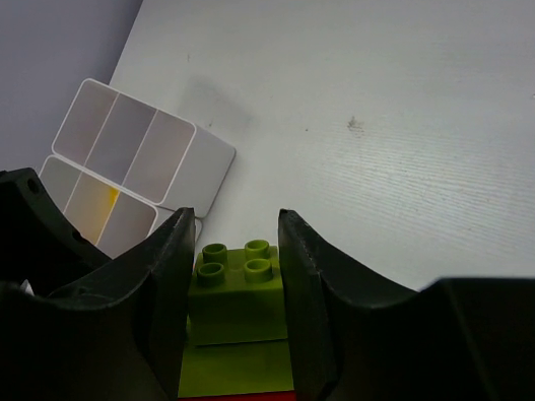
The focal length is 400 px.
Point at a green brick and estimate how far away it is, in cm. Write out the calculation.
Pixel: (236, 299)
Opposite edges: (231, 249), (238, 343)
Span in pixels = √((238 - 231)² + (343 - 249)²) = 94 px
Real span ≈ 3.2 cm
Distance from the camera = focal length · real span / span in pixels = 400 · 3.2 / 94 = 13.6 cm
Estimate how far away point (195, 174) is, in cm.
42.7
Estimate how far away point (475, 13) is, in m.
0.34
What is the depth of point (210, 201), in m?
0.46
